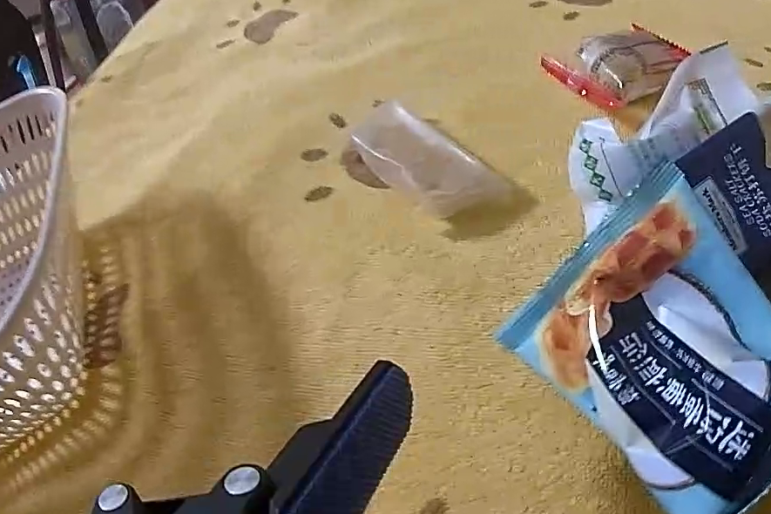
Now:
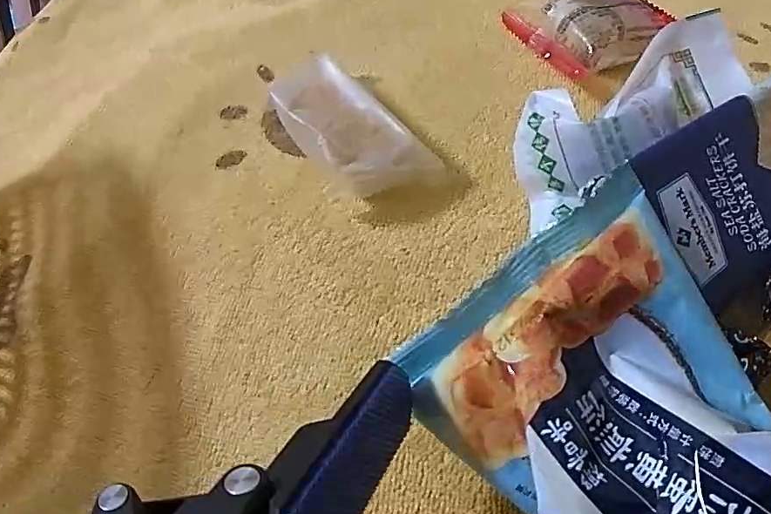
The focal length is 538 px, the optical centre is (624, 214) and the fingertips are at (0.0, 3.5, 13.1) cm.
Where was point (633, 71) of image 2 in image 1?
[660, 101]
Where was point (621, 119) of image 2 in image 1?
[654, 139]
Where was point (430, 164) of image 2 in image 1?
[500, 186]
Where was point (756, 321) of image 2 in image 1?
out of view
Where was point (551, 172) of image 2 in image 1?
[600, 185]
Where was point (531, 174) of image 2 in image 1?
[585, 188]
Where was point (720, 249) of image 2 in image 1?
[740, 235]
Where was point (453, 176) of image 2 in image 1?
[518, 196]
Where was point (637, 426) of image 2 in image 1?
[670, 358]
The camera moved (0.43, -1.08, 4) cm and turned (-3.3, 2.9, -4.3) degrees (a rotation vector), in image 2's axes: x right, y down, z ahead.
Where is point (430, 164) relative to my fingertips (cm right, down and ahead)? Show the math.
Match in image 1: (500, 186)
Lens distortion: too large to triangulate
Depth by eye ≈ 17.0 cm
Right of the camera ≈ -6.4 cm
Down from the camera ≈ -1.7 cm
Offset = (right, down, depth) - fingertips = (-6.4, -1.7, 17.0) - (0.0, 3.5, 13.1) = (-6.4, -5.2, 3.9) cm
Between the fingers? no
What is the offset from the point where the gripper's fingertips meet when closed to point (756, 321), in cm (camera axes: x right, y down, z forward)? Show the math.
Match in image 1: out of view, so can't triangulate
Depth by eye ≈ 15.8 cm
Right of the camera = (x - centre x) · depth / focal length = (756 - 624) · 15.8 / 538 = 3.9 cm
Down from the camera = (y - centre y) · depth / focal length = (321 - 214) · 15.8 / 538 = 3.1 cm
Offset = (right, down, depth) - fingertips = (3.9, 3.1, 15.8) - (0.0, 3.5, 13.1) = (3.9, -0.4, 2.7) cm
Between the fingers? no
